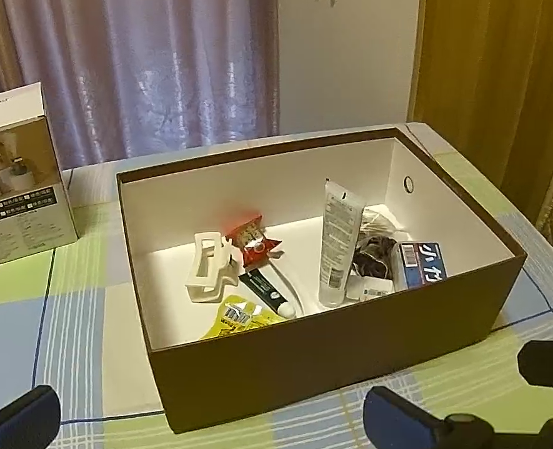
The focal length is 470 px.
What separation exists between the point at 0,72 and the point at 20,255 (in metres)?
1.03

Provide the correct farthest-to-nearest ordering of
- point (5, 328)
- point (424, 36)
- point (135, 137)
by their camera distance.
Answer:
point (135, 137)
point (424, 36)
point (5, 328)

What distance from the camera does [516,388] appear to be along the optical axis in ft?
1.33

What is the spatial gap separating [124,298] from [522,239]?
20.81 inches

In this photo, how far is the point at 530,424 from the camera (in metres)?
0.37

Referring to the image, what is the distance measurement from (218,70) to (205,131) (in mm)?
244

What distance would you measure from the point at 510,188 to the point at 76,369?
1039 mm

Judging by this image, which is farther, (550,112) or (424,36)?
(550,112)

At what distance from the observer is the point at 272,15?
1.46 meters

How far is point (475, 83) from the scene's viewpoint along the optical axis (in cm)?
83.9

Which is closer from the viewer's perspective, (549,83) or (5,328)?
(5,328)

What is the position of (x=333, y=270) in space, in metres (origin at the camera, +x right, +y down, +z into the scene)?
(0.056, 0.044, 0.454)

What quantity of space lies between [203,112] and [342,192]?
1.32 m

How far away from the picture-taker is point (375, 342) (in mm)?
374

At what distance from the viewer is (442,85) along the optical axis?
823mm

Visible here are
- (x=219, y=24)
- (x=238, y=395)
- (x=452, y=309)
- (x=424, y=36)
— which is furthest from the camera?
(x=219, y=24)

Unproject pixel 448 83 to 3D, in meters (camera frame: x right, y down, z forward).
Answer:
(0.333, -0.272, 0.823)

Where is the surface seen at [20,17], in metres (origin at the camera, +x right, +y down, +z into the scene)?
(-0.756, -0.670, 1.179)

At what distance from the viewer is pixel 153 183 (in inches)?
19.39

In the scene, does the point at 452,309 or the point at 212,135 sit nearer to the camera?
the point at 452,309

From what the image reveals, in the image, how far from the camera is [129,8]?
52.58 inches

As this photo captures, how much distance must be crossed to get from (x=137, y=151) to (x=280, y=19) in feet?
2.31

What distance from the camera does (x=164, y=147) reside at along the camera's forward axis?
1.68m
